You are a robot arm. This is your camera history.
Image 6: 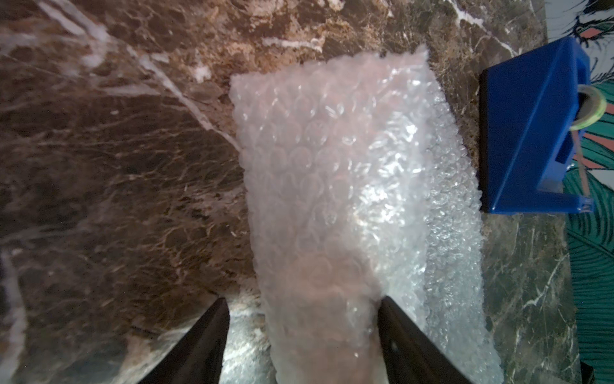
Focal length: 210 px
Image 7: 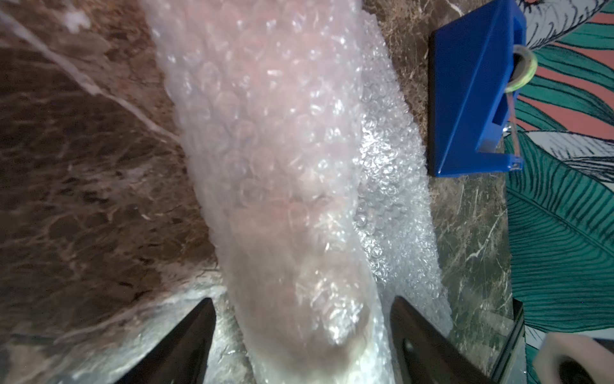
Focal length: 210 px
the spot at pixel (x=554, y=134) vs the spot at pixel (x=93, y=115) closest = spot at pixel (x=93, y=115)
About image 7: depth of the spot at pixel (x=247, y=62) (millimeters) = 80
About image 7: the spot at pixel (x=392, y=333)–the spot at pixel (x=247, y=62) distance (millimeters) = 120
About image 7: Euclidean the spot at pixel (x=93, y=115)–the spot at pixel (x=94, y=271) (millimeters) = 61
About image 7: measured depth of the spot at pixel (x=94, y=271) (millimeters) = 90
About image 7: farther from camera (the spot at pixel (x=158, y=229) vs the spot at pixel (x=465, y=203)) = spot at pixel (x=465, y=203)
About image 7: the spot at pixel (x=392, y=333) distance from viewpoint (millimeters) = 93
